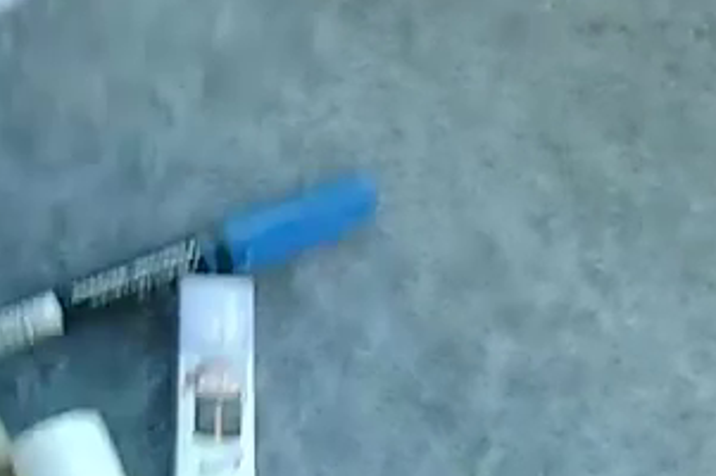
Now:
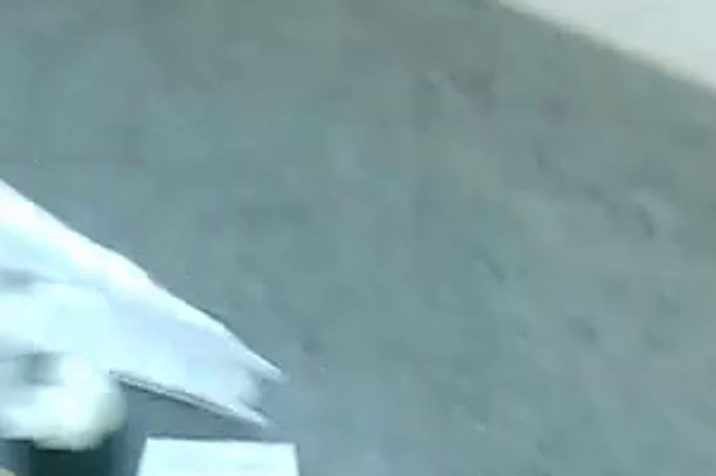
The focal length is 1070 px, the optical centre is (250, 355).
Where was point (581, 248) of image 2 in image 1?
out of view
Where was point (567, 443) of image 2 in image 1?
out of view
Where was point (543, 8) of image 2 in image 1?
out of view
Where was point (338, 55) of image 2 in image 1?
out of view
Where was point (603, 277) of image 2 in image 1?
out of view
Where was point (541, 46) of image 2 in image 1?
out of view
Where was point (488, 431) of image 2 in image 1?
out of view
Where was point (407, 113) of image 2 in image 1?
out of view
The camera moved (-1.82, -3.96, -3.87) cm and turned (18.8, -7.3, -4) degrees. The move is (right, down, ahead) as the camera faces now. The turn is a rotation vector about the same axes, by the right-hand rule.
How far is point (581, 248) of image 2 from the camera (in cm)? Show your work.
Same point in image 1: out of view, so can't triangulate
Depth ~ 40.1 cm
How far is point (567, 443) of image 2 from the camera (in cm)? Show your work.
Same point in image 1: out of view, so can't triangulate
Depth ~ 34.5 cm
